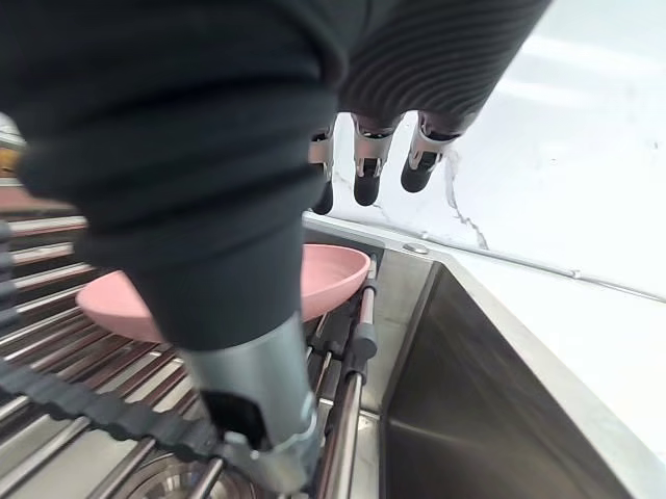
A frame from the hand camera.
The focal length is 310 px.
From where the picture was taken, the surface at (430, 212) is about 18.0 in away.
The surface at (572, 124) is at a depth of 16.2 in.
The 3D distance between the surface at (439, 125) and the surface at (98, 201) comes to 3.8 in.
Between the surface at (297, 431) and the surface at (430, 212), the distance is 17.1 in.
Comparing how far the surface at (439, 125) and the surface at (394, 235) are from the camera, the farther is the surface at (394, 235).
